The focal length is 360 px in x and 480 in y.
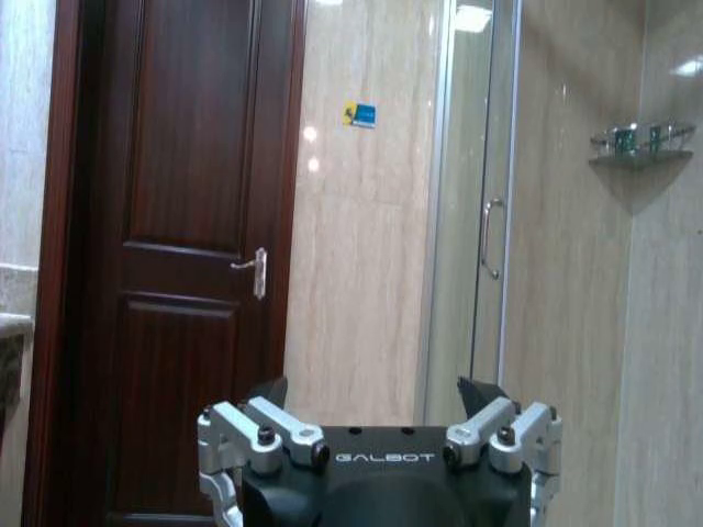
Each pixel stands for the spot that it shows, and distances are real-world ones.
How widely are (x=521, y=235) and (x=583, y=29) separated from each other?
71.5 cm

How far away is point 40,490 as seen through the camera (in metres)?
1.147

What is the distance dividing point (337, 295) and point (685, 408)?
4.048ft

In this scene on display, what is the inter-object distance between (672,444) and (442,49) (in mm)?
1348

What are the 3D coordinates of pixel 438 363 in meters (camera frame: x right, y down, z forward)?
(0.311, 0.260, 1.312)

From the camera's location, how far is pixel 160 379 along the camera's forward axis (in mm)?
1296

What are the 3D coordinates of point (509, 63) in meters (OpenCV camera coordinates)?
(0.395, -0.399, 0.902)

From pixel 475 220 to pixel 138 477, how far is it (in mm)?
1354

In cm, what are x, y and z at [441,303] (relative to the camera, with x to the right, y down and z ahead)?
(31.9, 9.2, 131.4)

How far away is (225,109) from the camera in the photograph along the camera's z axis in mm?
1339

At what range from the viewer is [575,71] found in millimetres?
1431

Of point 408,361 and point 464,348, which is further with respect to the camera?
point 408,361

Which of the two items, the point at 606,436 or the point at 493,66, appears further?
the point at 606,436

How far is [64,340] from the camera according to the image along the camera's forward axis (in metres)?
1.181

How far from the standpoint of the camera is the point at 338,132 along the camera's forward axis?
4.287 feet

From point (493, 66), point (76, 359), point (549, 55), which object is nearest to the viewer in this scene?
point (493, 66)

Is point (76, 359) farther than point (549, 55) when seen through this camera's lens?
No

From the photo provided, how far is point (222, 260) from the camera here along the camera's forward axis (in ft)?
4.358

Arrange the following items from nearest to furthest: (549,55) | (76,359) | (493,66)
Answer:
(493,66)
(76,359)
(549,55)

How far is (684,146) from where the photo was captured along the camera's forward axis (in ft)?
4.158

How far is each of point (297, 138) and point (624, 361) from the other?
1469 mm

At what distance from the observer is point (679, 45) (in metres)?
1.306

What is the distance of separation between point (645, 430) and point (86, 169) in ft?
7.130
